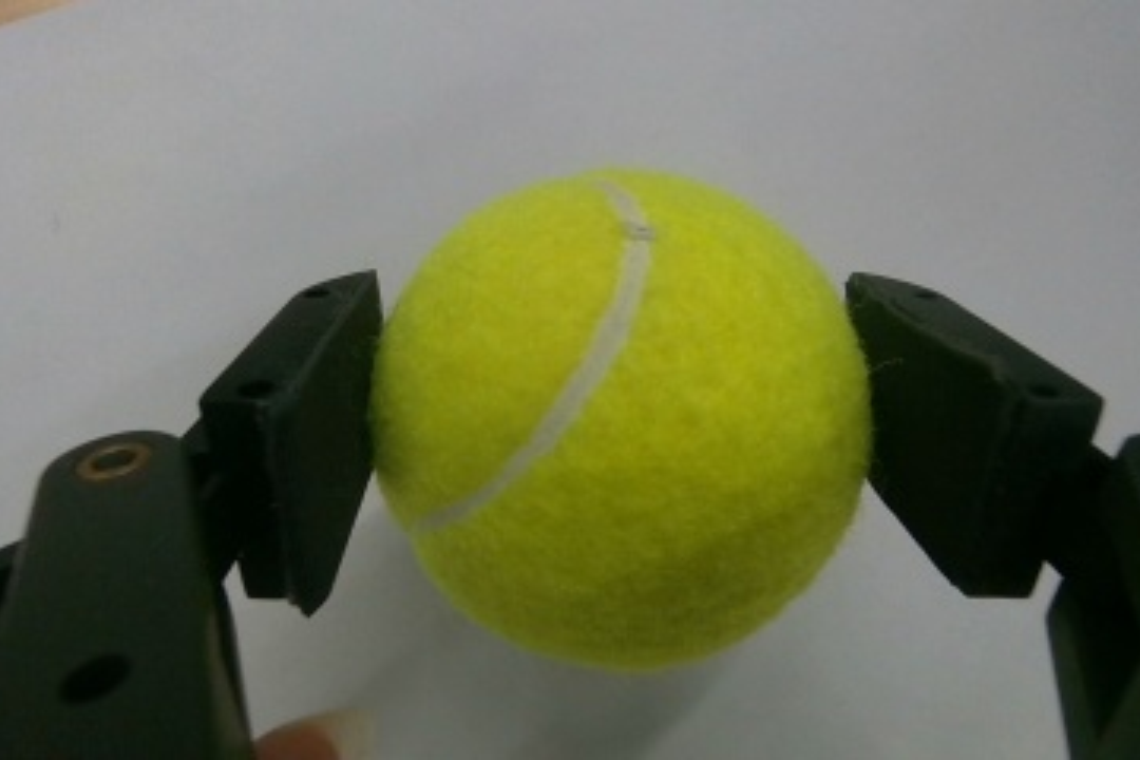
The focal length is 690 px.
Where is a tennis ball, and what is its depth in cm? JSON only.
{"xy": [619, 397], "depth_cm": 6.1}
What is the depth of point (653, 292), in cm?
6.3
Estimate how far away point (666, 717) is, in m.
0.13
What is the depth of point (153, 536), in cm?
6.1
